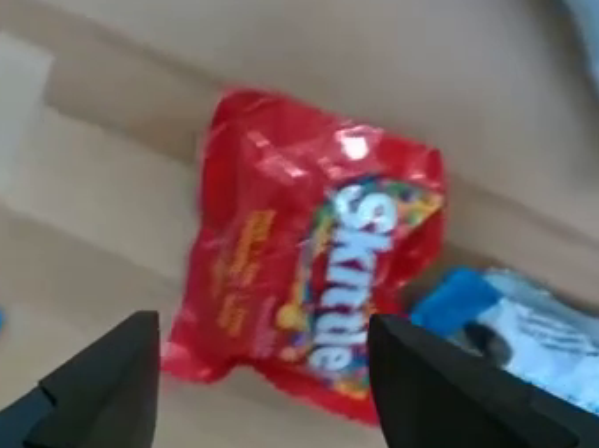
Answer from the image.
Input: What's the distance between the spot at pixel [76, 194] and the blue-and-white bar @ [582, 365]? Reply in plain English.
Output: From the spot at pixel [76, 194] to the blue-and-white bar @ [582, 365] it is 0.14 m.
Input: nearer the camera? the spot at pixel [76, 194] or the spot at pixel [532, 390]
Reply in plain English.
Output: Between the spot at pixel [76, 194] and the spot at pixel [532, 390], the one closer to the camera is the spot at pixel [532, 390].
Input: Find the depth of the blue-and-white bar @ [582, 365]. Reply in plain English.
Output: The distance between the lens and the blue-and-white bar @ [582, 365] is 0.15 m.
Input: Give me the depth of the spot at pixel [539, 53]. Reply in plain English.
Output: From where the picture was taken, the spot at pixel [539, 53] is about 0.15 m away.
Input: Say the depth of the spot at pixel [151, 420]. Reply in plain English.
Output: In this image, the depth of the spot at pixel [151, 420] is roughly 0.09 m.
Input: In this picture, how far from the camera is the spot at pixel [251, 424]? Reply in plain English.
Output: The camera sees the spot at pixel [251, 424] at a depth of 0.17 m.
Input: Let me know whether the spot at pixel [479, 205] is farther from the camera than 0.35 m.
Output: Nope.
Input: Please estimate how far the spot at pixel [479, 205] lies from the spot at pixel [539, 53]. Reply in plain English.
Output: The vector from the spot at pixel [479, 205] to the spot at pixel [539, 53] has a length of 0.04 m.
